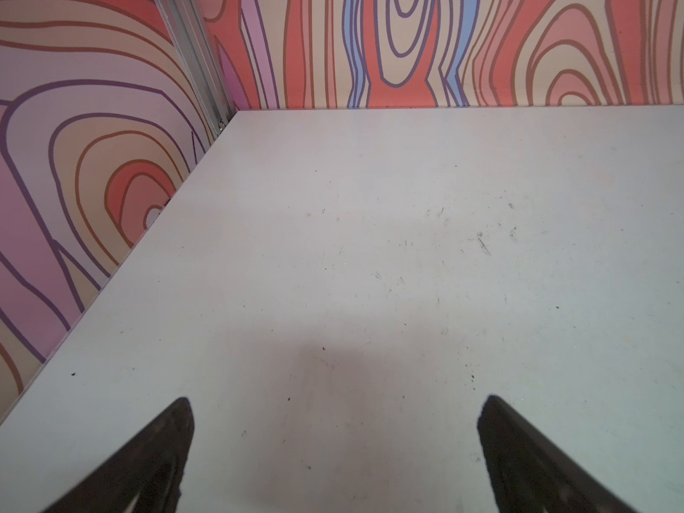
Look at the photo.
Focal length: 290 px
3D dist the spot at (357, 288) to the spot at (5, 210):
29 cm
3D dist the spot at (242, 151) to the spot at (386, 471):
33 cm
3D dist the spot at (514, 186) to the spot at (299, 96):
31 cm
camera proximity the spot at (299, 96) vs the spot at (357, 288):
the spot at (357, 288)
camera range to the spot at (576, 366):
17 cm
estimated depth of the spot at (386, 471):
15 cm
